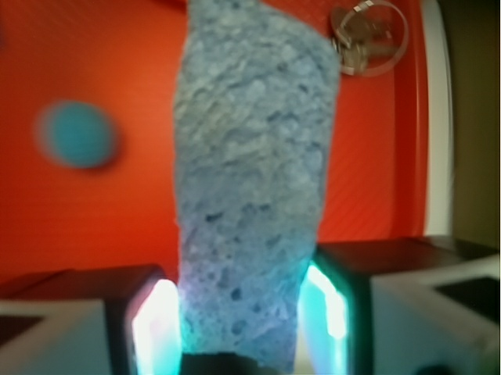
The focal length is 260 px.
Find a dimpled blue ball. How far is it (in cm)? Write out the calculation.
Position in the image: (79, 136)
Opposite edges: (43, 132), (116, 137)
Size in the image = √((116 - 43)² + (137 - 132)²) = 73 px
Actual size ≈ 4.8 cm
Distance from the camera = focal length · actual size / size in the image = 260 · 4.8 / 73 = 17.1 cm
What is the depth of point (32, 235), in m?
0.166
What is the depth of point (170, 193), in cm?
17.6
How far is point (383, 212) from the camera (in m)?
0.198
